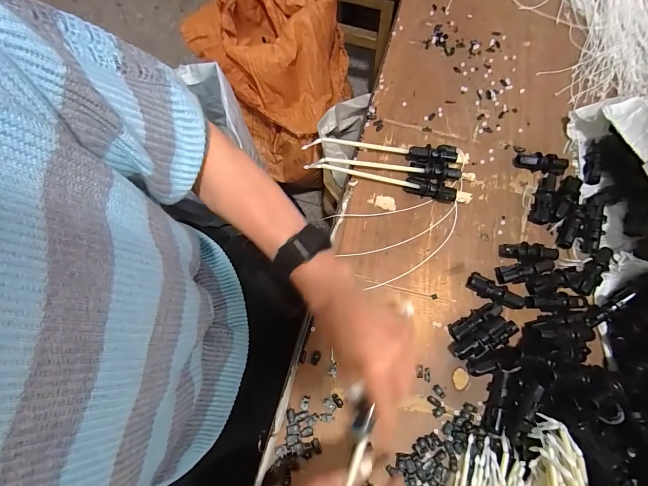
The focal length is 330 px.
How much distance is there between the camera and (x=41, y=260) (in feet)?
0.545

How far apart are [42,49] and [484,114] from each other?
490 mm

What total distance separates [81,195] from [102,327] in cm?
7.6

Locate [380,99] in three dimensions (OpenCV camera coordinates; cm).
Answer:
(8.2, -20.9, 48.6)

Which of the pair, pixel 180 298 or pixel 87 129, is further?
pixel 180 298

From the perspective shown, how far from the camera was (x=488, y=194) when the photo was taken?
0.447 m

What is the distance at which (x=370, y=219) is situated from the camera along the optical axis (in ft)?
1.429

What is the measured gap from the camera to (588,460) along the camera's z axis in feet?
1.044

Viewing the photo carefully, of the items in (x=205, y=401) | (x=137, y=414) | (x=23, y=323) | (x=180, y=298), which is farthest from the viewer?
(x=205, y=401)

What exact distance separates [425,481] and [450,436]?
54 millimetres

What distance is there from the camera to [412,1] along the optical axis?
1.747ft

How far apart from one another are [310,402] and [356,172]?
0.290 m

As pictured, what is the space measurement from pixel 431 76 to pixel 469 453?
0.501m

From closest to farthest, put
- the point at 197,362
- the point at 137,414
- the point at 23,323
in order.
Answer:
the point at 23,323 → the point at 137,414 → the point at 197,362

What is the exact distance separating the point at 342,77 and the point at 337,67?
31 mm

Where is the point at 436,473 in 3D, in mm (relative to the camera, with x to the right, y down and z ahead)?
(123, 253, 355)

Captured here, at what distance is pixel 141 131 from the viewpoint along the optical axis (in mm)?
240

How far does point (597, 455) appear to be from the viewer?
31.3 cm

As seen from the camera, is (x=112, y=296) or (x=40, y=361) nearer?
(x=40, y=361)

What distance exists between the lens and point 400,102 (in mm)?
484

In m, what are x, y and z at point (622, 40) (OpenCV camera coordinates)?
(0.450, -0.304, 0.492)

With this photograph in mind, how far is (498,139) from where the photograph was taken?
467mm
